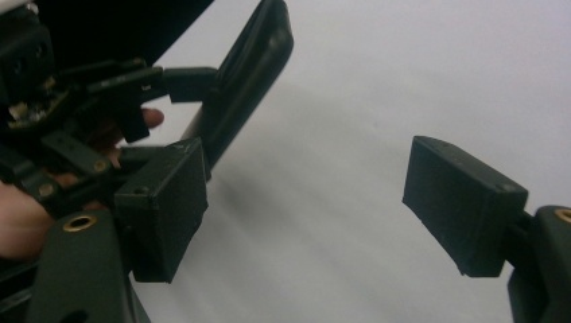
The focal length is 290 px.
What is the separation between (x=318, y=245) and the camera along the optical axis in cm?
21.7

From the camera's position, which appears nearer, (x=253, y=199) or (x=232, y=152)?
(x=253, y=199)

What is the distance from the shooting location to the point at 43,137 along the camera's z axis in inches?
5.85

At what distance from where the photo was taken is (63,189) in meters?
0.132

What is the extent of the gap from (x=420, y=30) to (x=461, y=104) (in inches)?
3.89

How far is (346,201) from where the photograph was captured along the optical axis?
0.224 m

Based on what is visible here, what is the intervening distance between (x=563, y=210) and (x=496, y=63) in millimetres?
209

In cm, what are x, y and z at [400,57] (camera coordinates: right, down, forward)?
(10.9, -9.8, 27.1)

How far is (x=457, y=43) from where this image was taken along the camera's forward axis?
0.251m

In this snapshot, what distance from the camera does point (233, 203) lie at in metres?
0.272

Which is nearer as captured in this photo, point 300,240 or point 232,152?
point 300,240

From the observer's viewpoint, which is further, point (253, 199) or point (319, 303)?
point (253, 199)

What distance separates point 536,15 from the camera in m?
0.231

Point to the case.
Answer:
[252, 74]

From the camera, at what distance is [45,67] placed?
16.0 cm

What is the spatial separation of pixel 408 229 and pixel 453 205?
12.5 centimetres

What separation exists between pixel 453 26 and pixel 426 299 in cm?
23.4

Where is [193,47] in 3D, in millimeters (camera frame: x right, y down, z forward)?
(-144, -182, 461)
